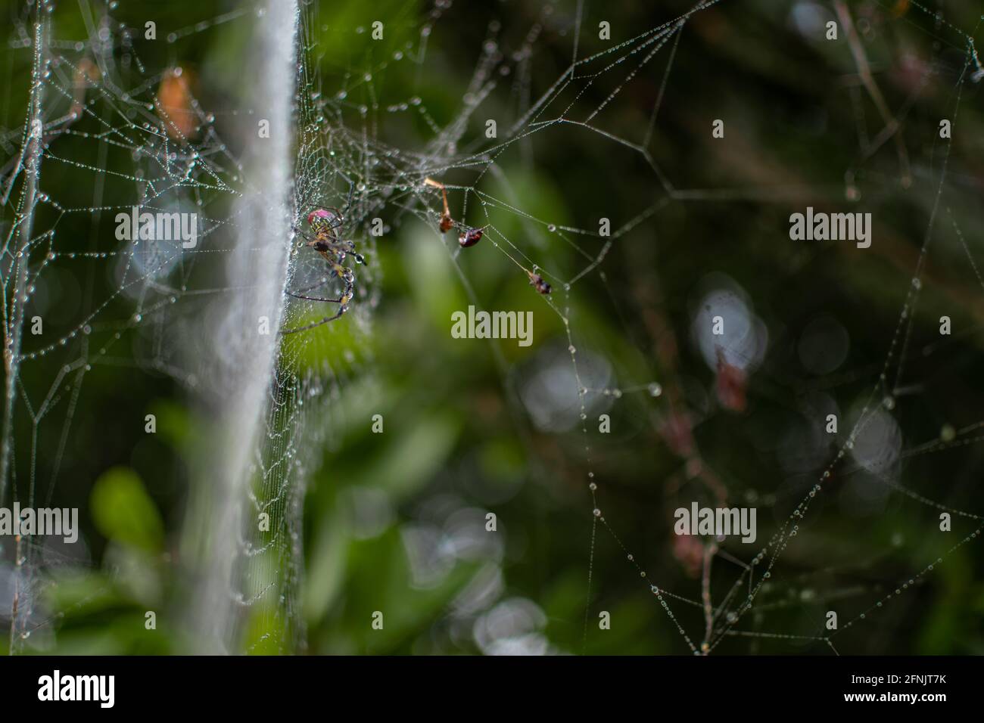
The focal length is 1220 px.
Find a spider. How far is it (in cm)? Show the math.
Location: (333, 258)
Opposite edges: (327, 323), (331, 206)
Span in the image = sqrt((331 - 327)^2 + (323 - 206)^2) = 117 px
Real span: about 2.6 cm
Distance = focal length * real span / span in the image = 1220 * 2.6 / 117 = 27.1 cm
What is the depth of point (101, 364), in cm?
41.2
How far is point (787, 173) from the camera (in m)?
0.368
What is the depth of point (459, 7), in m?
0.379
